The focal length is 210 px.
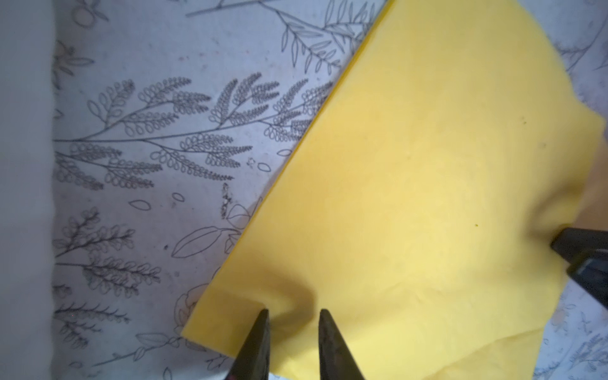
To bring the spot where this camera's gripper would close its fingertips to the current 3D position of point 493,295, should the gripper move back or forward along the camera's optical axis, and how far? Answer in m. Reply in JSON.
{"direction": "forward", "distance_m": 0.026}

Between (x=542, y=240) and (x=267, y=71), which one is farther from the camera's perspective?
(x=542, y=240)

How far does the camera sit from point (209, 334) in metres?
0.09

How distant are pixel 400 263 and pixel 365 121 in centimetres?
6.6

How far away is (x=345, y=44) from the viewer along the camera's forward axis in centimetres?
8.6

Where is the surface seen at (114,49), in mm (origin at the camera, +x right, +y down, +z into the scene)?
(-59, -46, 70)

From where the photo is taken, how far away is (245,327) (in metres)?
0.09

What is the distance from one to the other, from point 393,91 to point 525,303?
0.14 metres

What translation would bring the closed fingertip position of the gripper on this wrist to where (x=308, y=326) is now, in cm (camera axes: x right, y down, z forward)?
(0.7, 0.5, 0.5)

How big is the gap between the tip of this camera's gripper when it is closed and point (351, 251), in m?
0.04

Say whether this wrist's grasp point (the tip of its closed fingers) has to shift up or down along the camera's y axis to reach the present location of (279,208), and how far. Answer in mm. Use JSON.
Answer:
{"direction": "up", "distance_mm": 47}

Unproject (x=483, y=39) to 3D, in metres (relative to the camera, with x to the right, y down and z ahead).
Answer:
(0.085, -0.068, 0.096)

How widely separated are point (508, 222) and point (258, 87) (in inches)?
5.59

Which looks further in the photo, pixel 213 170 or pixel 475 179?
pixel 475 179

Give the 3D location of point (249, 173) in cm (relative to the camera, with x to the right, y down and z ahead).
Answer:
(-1.9, -0.9, 8.5)

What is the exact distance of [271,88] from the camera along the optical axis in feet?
0.27

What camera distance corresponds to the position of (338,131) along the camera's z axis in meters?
0.09

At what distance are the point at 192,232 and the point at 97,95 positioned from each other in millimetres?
53

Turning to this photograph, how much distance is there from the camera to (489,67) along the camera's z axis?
99 mm

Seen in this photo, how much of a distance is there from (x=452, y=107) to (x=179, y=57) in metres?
0.12

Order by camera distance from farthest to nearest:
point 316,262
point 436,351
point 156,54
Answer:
point 436,351
point 316,262
point 156,54

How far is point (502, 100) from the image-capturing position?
10.3 centimetres

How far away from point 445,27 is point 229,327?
15.2 cm

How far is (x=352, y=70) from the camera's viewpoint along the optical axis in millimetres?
87

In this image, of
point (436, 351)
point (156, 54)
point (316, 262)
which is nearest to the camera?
point (156, 54)

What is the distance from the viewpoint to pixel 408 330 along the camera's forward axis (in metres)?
0.11
